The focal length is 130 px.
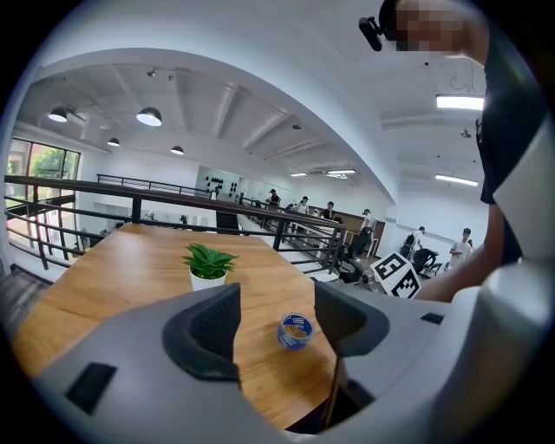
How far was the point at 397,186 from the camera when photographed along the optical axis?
3.350m

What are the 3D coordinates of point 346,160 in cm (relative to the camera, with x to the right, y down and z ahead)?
(264.4, -231.1, 441.5)

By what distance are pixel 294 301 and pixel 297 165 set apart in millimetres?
6231

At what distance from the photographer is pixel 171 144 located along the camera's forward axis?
13.410 ft

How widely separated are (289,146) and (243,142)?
2096mm

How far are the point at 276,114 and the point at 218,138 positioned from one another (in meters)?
3.046

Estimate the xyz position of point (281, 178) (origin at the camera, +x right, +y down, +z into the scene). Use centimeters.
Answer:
(19.5, -206.7, 611.0)

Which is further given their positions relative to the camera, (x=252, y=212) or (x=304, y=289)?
(x=252, y=212)

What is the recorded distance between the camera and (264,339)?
0.258 metres

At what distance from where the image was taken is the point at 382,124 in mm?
2053

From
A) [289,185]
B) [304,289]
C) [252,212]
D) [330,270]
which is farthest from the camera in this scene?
[289,185]

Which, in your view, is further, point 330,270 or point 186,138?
point 186,138

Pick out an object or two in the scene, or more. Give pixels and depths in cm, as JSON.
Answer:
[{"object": "plant", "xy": [209, 264], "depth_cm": 31.0}, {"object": "tape", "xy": [295, 332], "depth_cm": 29.4}]

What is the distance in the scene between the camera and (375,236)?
4.218 meters

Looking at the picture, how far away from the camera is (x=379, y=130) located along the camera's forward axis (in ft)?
6.996

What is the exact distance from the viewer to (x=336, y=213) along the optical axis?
539.2 cm

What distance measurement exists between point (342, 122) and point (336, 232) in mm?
1736

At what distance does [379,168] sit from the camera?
2.295m
